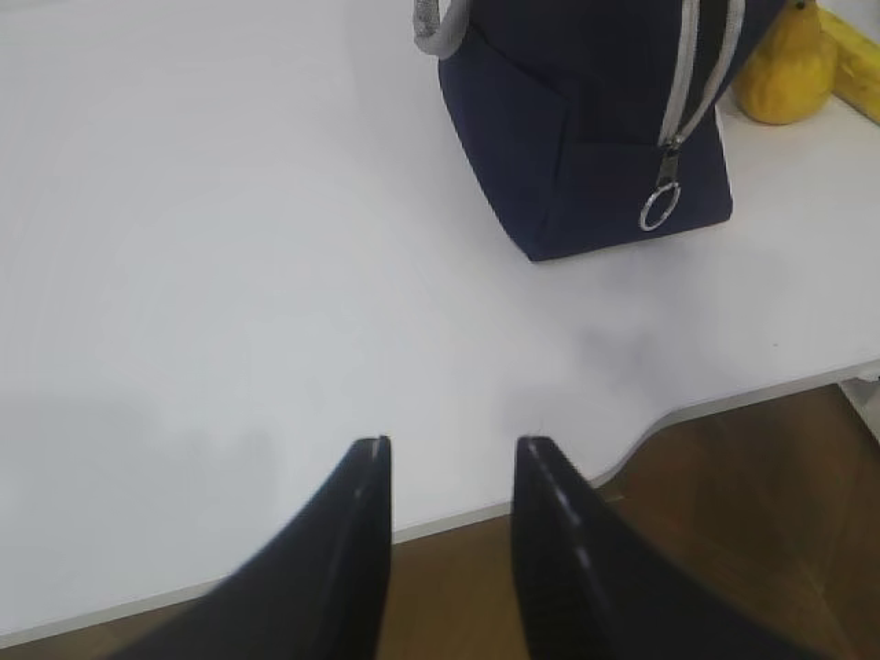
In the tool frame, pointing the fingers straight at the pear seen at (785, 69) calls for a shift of 22.1 cm right and 5.8 cm up.
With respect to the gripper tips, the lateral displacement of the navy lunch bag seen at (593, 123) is 7.2 cm right.
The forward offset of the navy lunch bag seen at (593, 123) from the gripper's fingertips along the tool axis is 24.6 cm.
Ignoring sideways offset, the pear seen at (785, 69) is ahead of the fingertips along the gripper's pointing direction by 37.2 cm.
